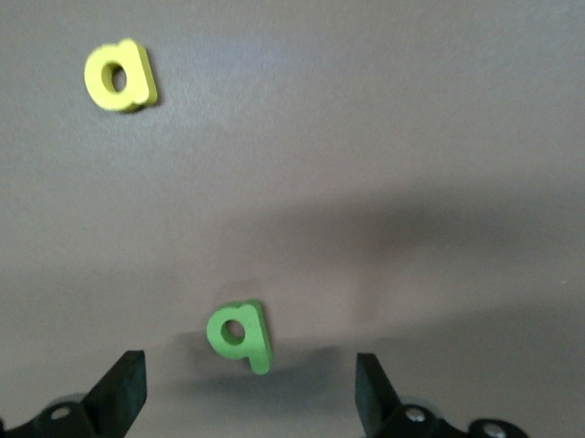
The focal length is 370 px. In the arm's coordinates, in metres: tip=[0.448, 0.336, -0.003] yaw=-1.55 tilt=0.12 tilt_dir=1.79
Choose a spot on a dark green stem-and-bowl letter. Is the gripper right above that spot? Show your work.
Dark green stem-and-bowl letter: at (239, 335)
Spot straight below the gripper: (254, 363)
Gap right in the picture: about -0.007 m
Gap up in the picture: about 0.011 m
Picture right, in the arm's axes = (cos(yaw), sin(yaw)) = (cos(-1.55), sin(-1.55)) = (0.021, -1.000)
Picture up, in the arm's axes = (-sin(yaw), cos(yaw)) = (1.000, 0.021)
Move = gap right * picture right + gap up * picture up = -0.007 * (0.021, -1.000) + 0.011 * (1.000, 0.021) = (0.011, 0.007) m
New position = tip + move = (0.448, 0.336) + (0.011, 0.007) = (0.459, 0.343) m
Length of the move = sqrt(0.011^2 + 0.007^2) = 0.013 m
Lined up (within 0.02 m)? 0.013 < 0.02, so yes
